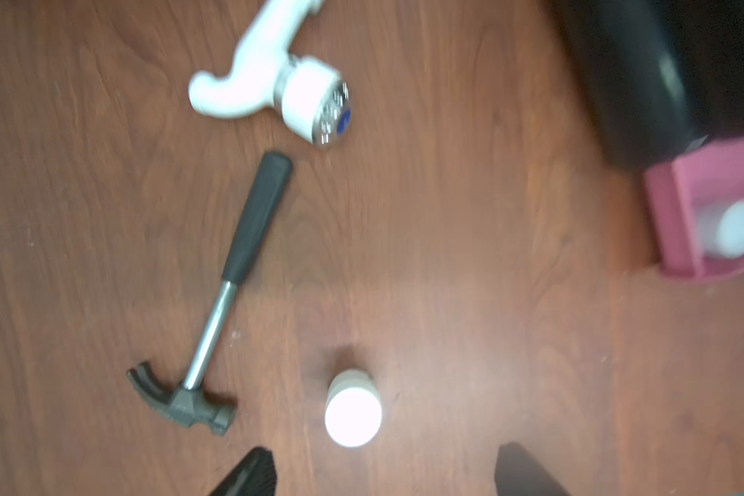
gripper-frame offset to the white pipe fitting: 2 inches to the left, 4 inches up, 6 inches forward
the hammer from gripper fingertips: 6 inches
